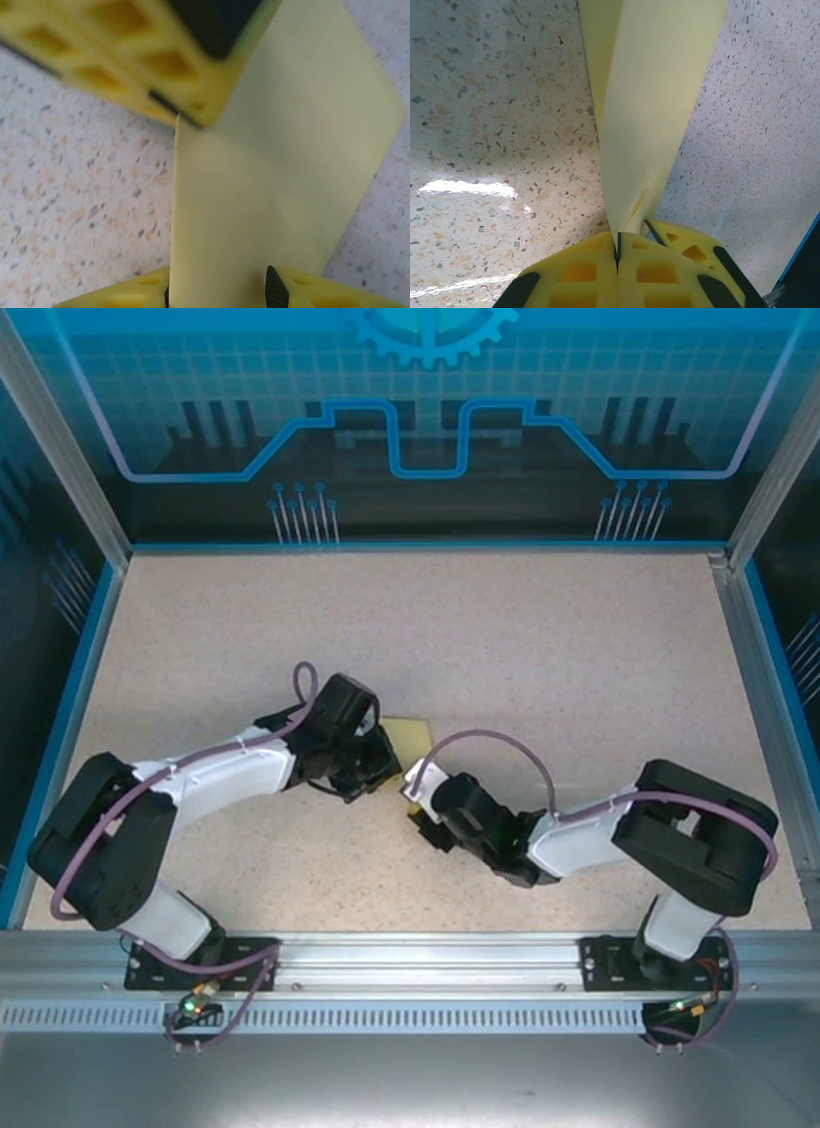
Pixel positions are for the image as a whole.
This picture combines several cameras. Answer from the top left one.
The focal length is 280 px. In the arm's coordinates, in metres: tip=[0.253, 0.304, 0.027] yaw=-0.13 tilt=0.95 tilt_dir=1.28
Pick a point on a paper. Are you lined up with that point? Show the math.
Paper: at (278, 159)
Where the gripper would land if lowered straight down: (225, 280)
Offset right in the picture ≈ 0.020 m
Offset up in the picture ≈ 0.046 m
Picture right, in the arm's axes = (cos(yaw), sin(yaw)) = (cos(-0.13), sin(-0.13)) = (0.992, -0.130)
Picture up, in the arm's axes = (-sin(yaw), cos(yaw)) = (0.130, 0.992)
Move = offset right × picture right + offset up × picture up = 0.020 × (0.992, -0.130) + 0.046 × (0.130, 0.992) = (0.026, 0.043) m
Goal = tip + move = (0.253, 0.304) + (0.026, 0.043) = (0.279, 0.347) m
Length of the move = √(0.026² + 0.043²) = 0.050 m
Lined up (within 0.02 m)? 0.050 ≥ 0.02, so no
